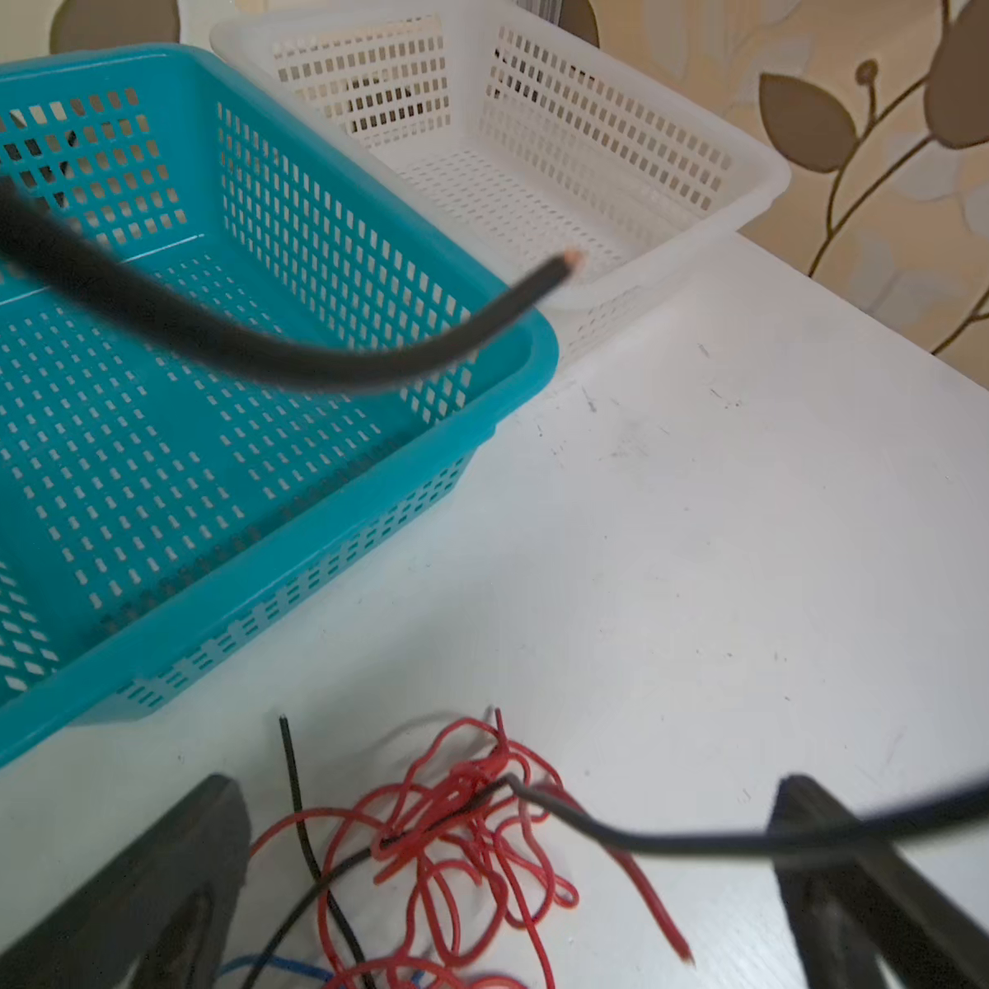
Relative to my fingers, the teal basket @ column 25, row 513 is on my left.
The axial distance from the jaws to the teal basket @ column 25, row 513 is 18.2 centimetres.
